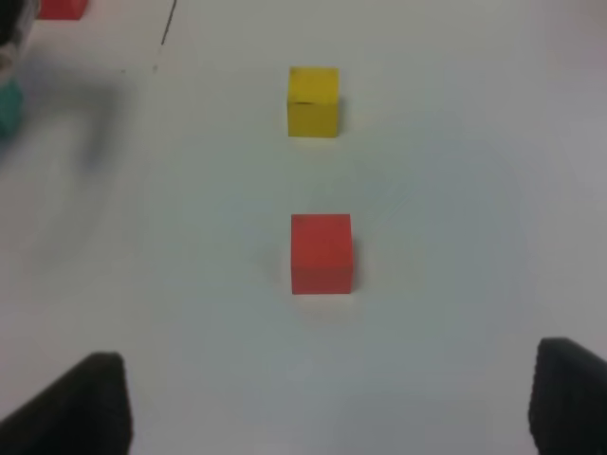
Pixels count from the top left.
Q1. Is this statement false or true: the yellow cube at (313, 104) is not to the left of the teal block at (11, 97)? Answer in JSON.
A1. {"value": "true"}

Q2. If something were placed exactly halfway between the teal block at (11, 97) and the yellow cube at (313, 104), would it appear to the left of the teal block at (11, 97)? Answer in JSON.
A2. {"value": "no"}

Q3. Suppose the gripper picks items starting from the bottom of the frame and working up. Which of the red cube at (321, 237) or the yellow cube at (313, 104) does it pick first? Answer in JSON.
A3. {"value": "the red cube"}

